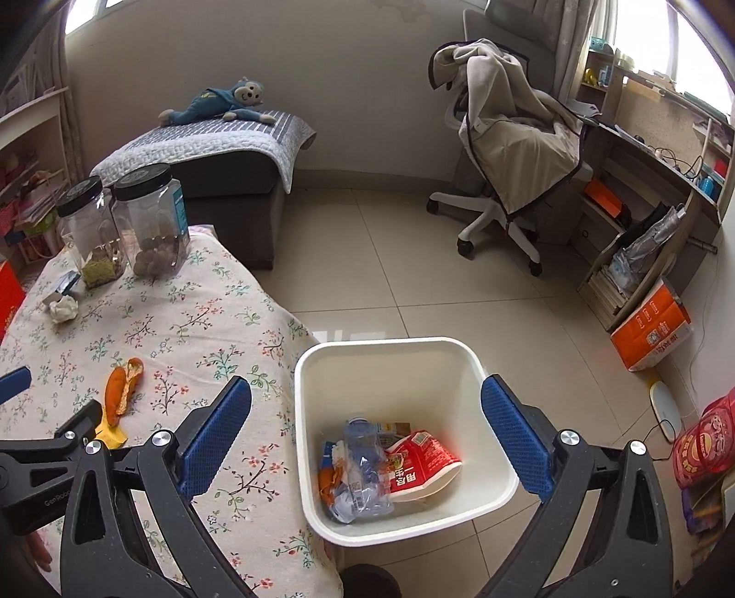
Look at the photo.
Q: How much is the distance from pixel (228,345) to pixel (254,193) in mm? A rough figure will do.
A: ~429 mm
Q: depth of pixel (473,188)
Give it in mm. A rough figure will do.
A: ~1270 mm
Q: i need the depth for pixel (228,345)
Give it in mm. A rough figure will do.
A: ~296 mm
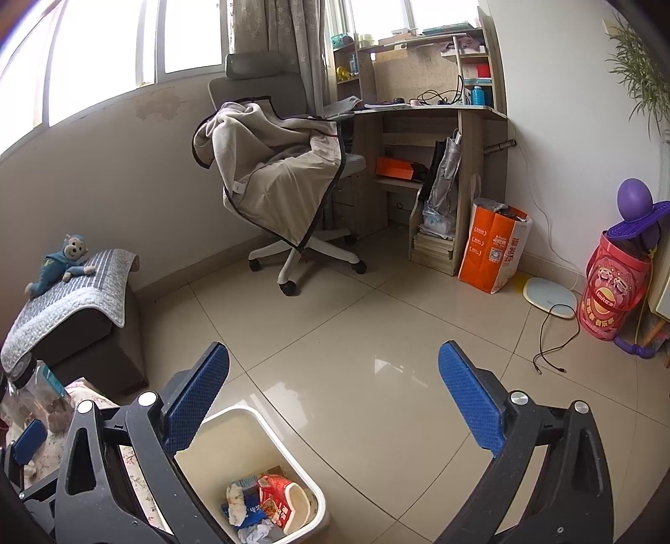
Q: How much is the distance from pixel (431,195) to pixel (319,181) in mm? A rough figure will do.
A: ~449 mm
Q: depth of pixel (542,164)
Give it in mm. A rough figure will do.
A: ~724 mm
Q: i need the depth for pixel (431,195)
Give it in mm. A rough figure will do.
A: ~937 mm
